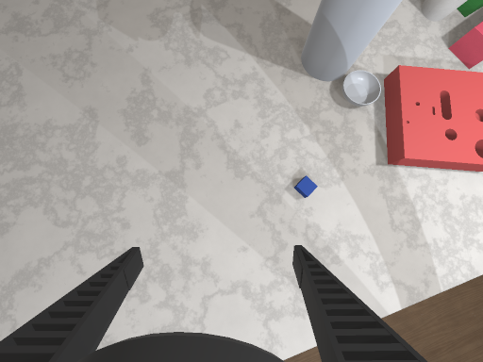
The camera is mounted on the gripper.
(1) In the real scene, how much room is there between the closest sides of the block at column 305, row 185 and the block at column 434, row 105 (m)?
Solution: ~0.174 meters.
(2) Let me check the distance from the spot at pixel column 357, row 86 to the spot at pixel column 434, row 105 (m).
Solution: ~0.155 meters.
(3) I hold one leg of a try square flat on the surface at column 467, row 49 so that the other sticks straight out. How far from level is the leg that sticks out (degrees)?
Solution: ~0°.
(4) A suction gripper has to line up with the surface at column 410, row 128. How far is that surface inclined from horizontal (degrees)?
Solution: ~1°.
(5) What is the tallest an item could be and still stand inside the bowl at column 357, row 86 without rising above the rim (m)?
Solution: ~0.023 meters.
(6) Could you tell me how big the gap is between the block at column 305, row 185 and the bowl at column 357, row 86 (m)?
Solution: ~0.197 meters.
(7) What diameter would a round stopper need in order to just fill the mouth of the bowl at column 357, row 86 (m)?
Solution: ~0.079 meters.
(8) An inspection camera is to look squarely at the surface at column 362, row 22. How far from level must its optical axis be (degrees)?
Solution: ~0°.
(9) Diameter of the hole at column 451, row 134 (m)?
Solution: ~0.024 meters.
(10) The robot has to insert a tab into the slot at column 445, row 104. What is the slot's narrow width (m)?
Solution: ~0.021 meters.
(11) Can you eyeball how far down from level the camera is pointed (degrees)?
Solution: ~80°.
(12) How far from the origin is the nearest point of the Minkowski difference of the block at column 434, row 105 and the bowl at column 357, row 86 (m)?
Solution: ~0.026 meters.
